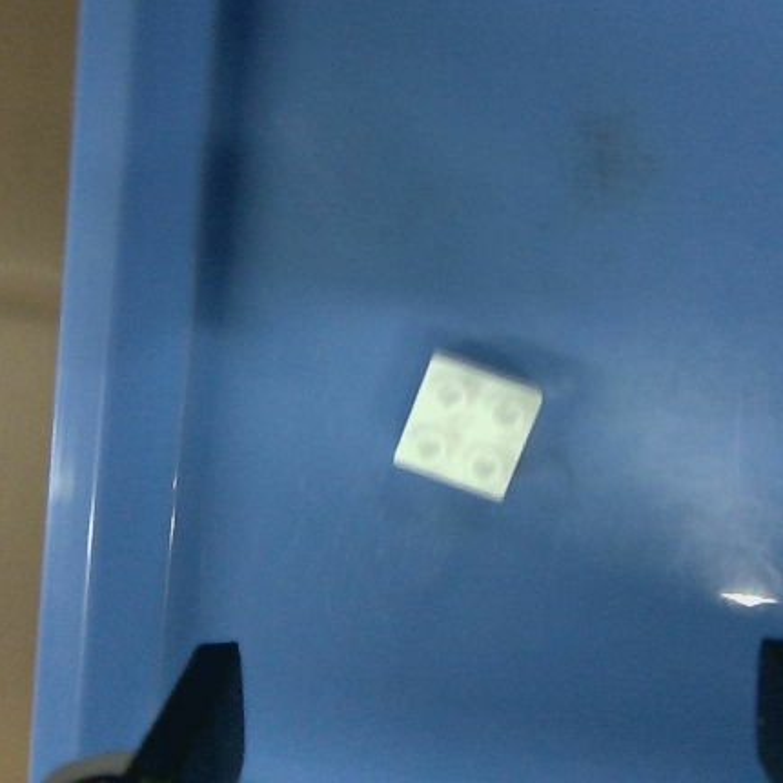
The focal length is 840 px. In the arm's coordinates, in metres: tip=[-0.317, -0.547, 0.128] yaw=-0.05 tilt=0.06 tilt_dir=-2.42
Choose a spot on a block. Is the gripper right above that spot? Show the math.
Block: pixel (470, 425)
Where the gripper would land: (492, 478)
Offset right in the image ≈ -0.007 m
Offset up in the image ≈ 0.018 m
Image right, in the arm's axes = (cos(yaw), sin(yaw)) = (cos(-0.05), sin(-0.05)) = (0.999, -0.050)
Image up, in the arm's axes = (-sin(yaw), cos(yaw)) = (0.050, 0.999)
Move = offset right · image right + offset up · image up = -0.007 · (0.999, -0.050) + 0.018 · (0.050, 0.999) = (-0.006, 0.018) m
Goal = tip + move = (-0.317, -0.547) + (-0.006, 0.018) = (-0.323, -0.529) m
Distance to move = √((-0.006)² + 0.018²) = 0.019 m
Lined up (within 0.02 m)? 0.019 < 0.02, so yes
